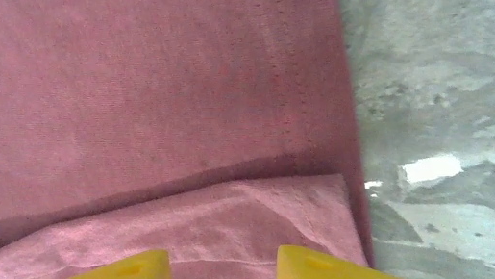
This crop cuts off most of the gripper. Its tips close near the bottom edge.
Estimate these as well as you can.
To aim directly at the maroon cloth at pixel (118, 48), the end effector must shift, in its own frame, up.
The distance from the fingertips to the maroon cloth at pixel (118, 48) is 7 cm.
